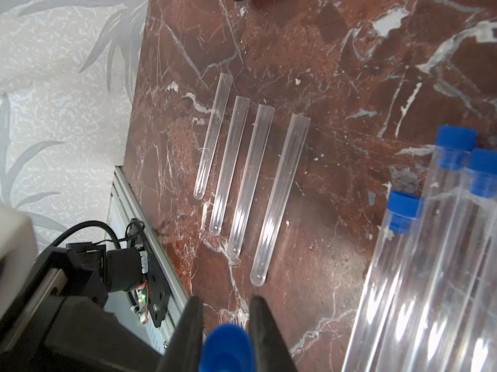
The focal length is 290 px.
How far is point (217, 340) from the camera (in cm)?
7.9
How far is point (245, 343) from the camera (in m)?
0.078
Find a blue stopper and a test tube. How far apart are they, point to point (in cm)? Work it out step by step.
Blue stopper: at (491, 165), depth ≈ 13.0 cm
Test tube: at (299, 123), depth ≈ 23.1 cm
Gap across the image ≈ 6.6 cm
Depth gap = 23.1 − 13.0 = 10.1 cm
Distance = √(gap across the image² + depth gap²) = √(6.6² + 10.1²) = 12.1 cm
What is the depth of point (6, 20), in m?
0.552
